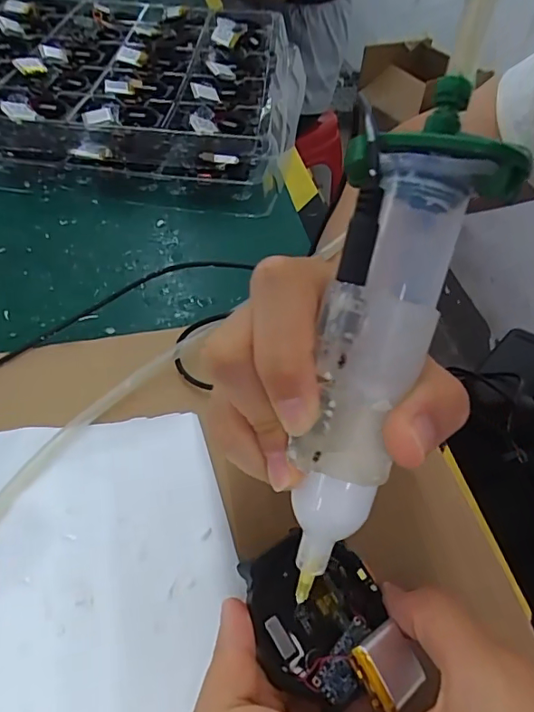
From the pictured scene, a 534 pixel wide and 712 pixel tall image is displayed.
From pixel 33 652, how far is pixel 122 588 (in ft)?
0.111

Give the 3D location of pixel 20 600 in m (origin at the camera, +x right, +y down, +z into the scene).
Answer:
(-0.091, 0.091, 0.194)

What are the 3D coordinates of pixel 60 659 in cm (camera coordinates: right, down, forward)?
(-7.2, 10.6, 18.2)

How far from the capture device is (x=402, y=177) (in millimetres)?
138

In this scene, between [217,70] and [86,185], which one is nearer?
[86,185]

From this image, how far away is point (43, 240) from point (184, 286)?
107mm

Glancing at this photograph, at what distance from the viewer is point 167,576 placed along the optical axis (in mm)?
200

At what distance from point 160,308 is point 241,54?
324mm

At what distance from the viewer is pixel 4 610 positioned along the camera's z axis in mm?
191

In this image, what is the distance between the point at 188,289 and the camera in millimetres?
318

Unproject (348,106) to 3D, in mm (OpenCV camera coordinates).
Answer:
(350, -1077, 2171)

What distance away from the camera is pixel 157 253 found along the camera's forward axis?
341 mm

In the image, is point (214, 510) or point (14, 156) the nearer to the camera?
point (214, 510)

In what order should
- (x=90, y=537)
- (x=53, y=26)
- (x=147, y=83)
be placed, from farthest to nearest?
(x=53, y=26) → (x=147, y=83) → (x=90, y=537)

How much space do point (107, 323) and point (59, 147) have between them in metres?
0.162

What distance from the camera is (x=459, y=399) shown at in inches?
5.69

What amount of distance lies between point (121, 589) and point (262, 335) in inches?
4.96

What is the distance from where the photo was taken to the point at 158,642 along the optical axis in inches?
7.34

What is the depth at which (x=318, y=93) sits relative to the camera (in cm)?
99.5

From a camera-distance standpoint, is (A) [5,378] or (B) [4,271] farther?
(B) [4,271]

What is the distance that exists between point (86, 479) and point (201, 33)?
48.0cm

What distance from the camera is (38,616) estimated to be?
0.190 metres

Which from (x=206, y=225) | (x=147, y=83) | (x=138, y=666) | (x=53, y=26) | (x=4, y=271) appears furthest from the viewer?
(x=53, y=26)
